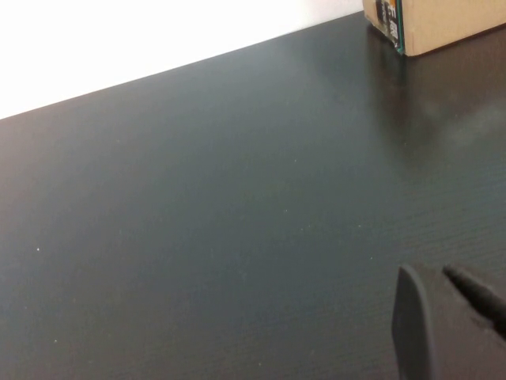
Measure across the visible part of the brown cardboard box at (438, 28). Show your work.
Physical span ≈ 10.7 cm
Opposite edges: (375, 28), (492, 28)
Apparent span = 492 - 375 = 117 px
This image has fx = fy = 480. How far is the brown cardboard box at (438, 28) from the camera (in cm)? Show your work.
Distance from the camera = focal length * physical span / apparent span = 480 * 10.7 / 117 = 43.9 cm
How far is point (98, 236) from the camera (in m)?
0.39
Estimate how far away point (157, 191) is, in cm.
41.0
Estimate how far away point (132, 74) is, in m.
0.59
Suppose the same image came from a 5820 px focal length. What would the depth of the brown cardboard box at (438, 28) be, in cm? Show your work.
Distance from the camera = focal length * physical span / apparent span = 5820 * 10.7 / 117 = 532.3 cm
